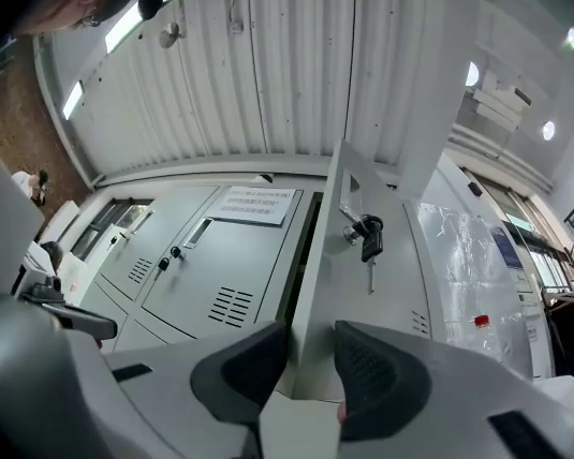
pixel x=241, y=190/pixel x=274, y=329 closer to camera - pixel x=274, y=329
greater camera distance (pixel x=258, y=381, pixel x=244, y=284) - pixel x=244, y=284
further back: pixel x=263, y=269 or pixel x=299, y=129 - pixel x=299, y=129
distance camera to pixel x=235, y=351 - 6.4 centimeters
